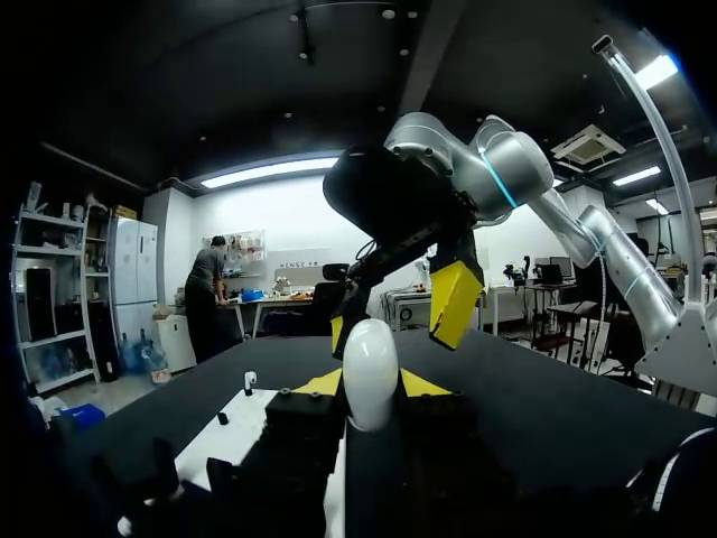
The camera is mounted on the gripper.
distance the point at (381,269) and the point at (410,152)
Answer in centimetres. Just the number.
13.0
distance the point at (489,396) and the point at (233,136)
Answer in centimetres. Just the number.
388.6
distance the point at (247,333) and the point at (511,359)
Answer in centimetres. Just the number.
298.5
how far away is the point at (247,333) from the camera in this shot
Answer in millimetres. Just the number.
2638
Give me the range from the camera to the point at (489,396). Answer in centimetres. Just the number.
26.1
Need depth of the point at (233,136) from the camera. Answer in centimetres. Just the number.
249.7
